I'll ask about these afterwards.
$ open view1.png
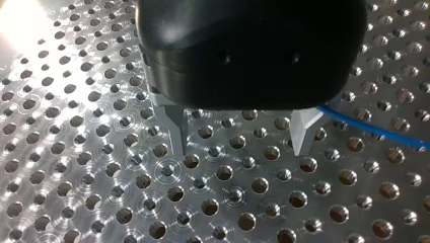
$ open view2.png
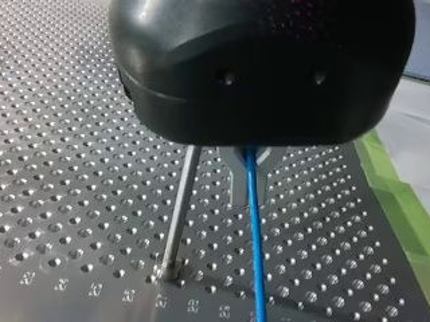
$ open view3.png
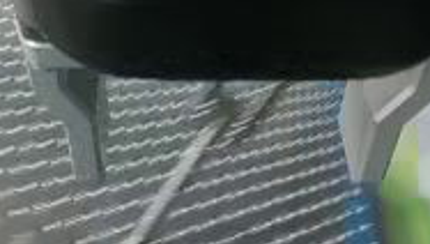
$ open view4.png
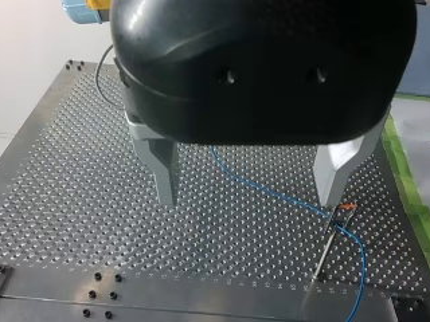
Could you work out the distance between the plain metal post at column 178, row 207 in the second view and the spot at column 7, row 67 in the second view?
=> 337 mm
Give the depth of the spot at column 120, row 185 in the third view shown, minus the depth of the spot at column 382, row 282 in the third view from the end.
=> 125 mm
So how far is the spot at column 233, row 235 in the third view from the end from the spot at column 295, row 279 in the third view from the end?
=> 56 mm
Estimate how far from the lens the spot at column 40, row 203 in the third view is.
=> 389 mm
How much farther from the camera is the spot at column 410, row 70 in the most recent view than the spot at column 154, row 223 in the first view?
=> 1049 mm
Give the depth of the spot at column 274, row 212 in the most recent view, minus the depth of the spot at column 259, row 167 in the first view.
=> 576 mm
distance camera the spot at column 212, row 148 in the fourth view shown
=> 876 mm
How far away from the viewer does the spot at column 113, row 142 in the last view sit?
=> 868 mm
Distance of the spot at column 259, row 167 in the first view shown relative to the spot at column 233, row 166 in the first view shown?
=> 14 mm
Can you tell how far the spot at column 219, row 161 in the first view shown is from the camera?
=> 173 mm
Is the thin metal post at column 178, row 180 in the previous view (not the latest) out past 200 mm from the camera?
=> Yes
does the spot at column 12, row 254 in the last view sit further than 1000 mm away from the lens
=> No
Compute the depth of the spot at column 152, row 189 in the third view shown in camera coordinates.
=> 441 mm
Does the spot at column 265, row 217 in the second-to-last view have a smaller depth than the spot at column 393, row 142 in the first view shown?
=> No
